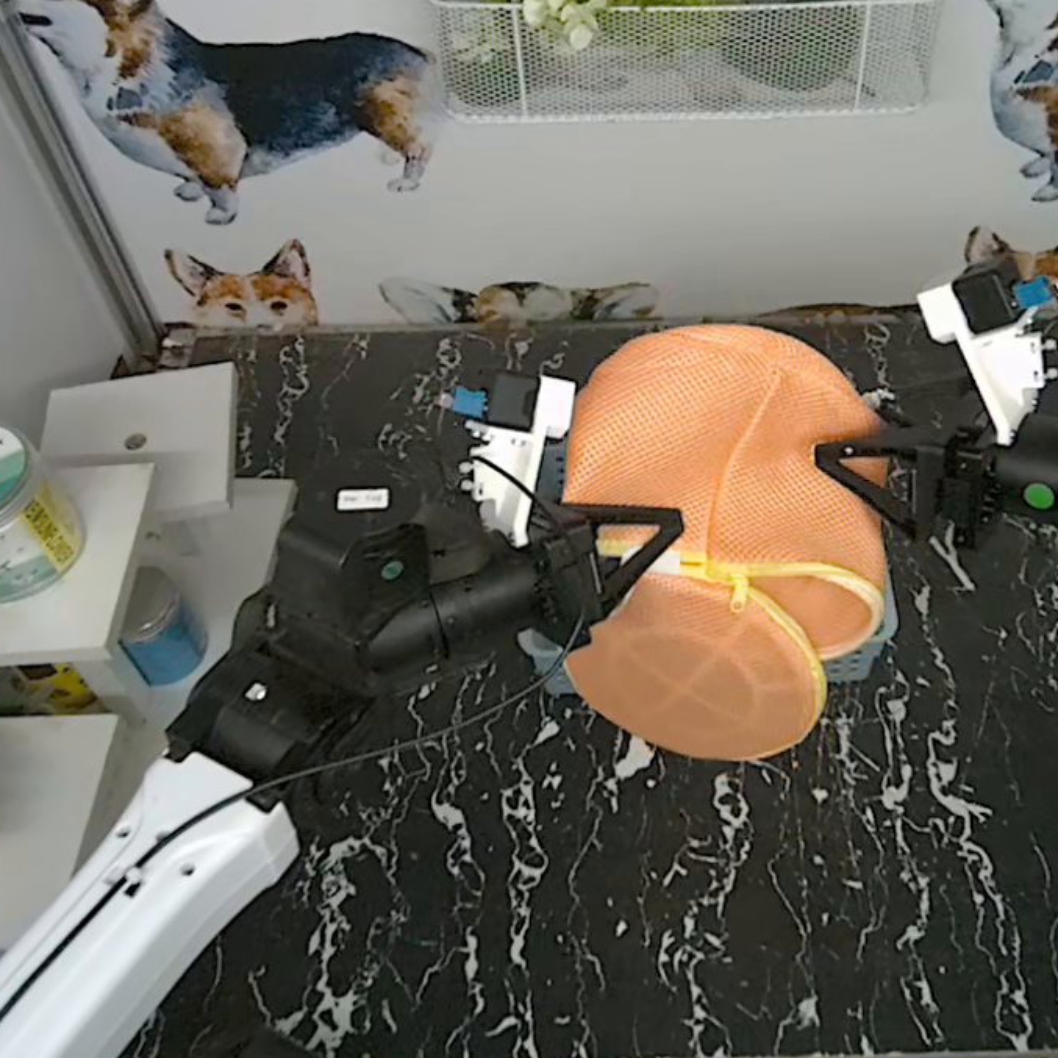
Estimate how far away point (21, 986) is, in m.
0.439
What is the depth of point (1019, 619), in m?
1.014
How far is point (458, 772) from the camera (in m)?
0.930
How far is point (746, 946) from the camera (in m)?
0.840
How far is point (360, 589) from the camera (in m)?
0.534
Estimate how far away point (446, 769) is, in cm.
93.0
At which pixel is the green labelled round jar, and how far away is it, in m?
(0, 522), 0.708 m
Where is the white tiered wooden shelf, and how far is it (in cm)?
(8, 763), 79.0 cm
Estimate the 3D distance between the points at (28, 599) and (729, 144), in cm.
70.9
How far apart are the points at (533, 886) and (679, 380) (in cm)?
44.5
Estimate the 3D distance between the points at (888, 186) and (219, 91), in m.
0.634
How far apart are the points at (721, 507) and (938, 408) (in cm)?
55.4
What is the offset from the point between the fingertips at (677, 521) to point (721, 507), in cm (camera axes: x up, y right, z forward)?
0.8, 2.5, 0.1
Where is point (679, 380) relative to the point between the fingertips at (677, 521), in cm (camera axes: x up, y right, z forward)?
8.0, 0.0, -3.3
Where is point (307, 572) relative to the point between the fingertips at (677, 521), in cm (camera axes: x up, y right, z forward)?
-1.0, -16.7, -15.8
